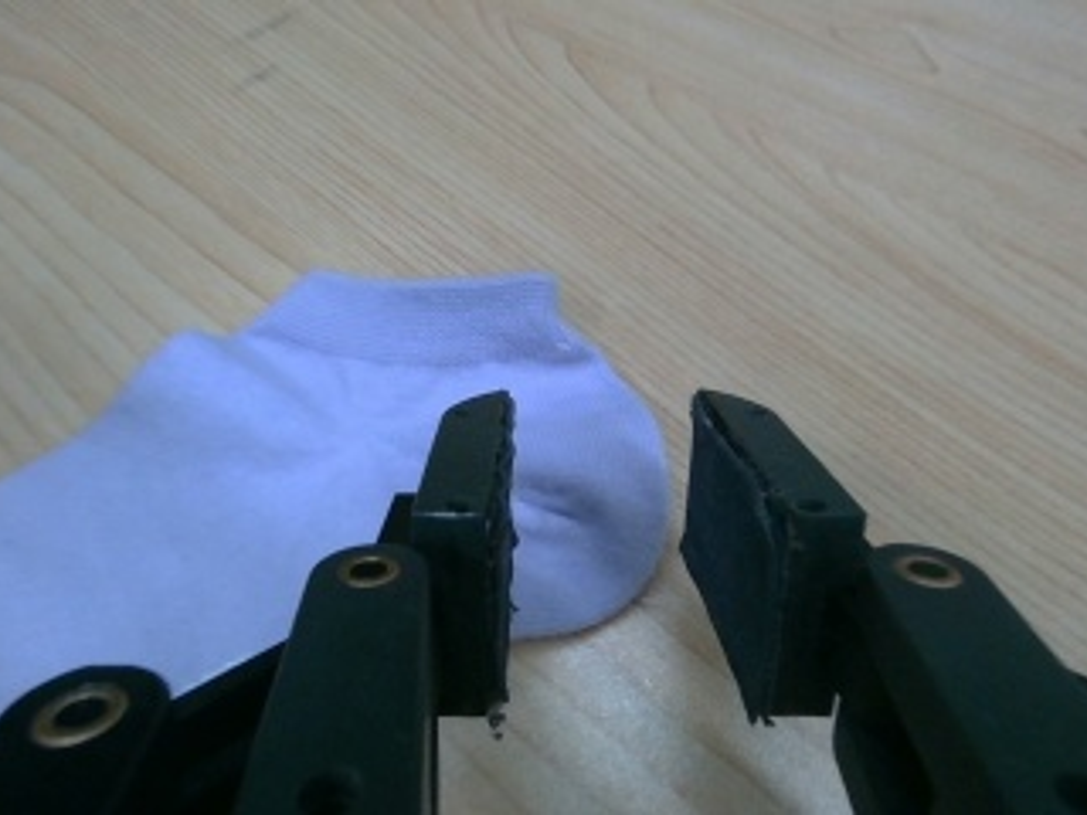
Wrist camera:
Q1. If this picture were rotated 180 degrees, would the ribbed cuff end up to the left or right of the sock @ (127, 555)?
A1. left

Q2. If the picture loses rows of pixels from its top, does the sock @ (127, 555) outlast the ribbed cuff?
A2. yes

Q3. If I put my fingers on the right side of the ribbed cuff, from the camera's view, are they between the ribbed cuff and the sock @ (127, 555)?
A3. no

